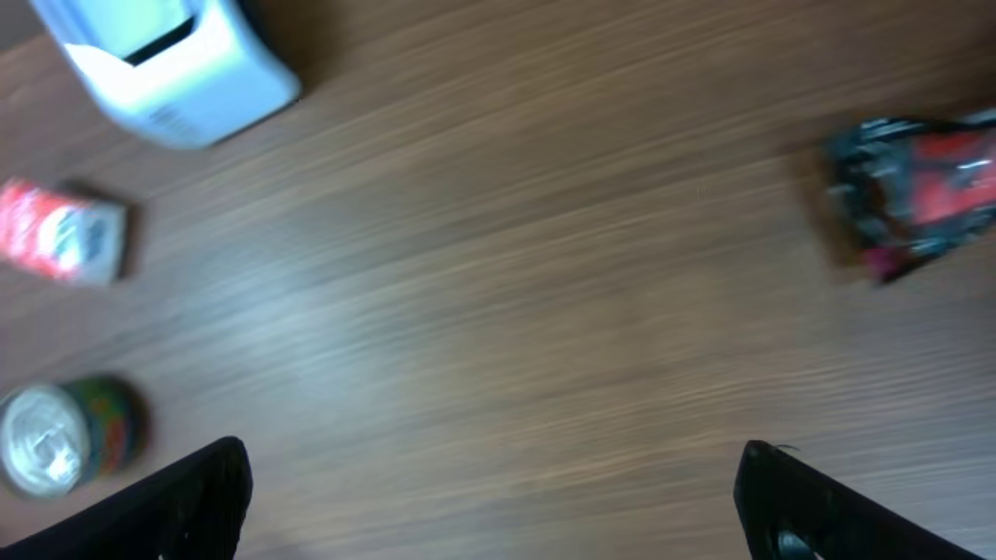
remaining end effector advance to the can at (70, 422) in millimetres?
=> 172mm
Which side of the fingers is the can at (70, 422) on, and how far over in millimetres?
=> 265mm to the left
